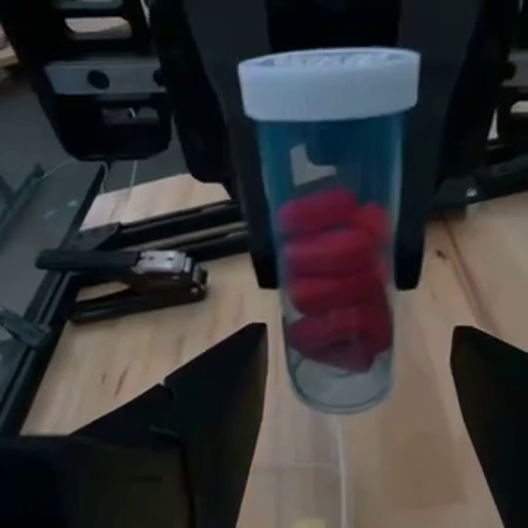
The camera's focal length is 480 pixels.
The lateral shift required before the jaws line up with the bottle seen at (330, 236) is 9 mm left.
